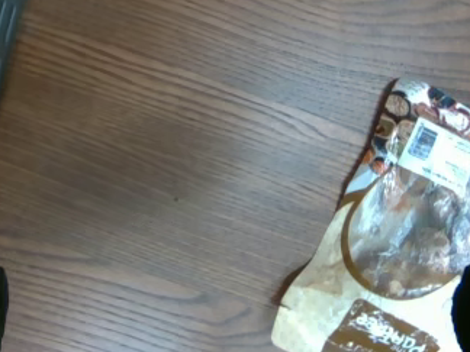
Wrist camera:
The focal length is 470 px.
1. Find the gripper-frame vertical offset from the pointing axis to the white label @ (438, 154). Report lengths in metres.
0.104 metres down
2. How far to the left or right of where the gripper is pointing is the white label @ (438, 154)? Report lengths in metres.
0.156 metres to the right
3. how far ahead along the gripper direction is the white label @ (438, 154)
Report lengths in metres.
About 0.230 metres
